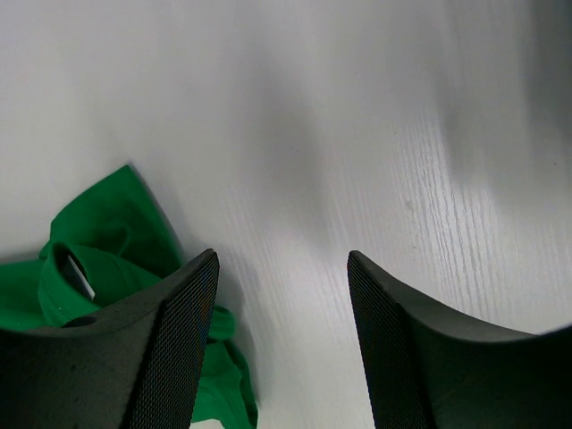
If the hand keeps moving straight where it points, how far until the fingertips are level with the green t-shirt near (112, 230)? The green t-shirt near (112, 230) is 63 mm ahead.
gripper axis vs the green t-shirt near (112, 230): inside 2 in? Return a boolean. False
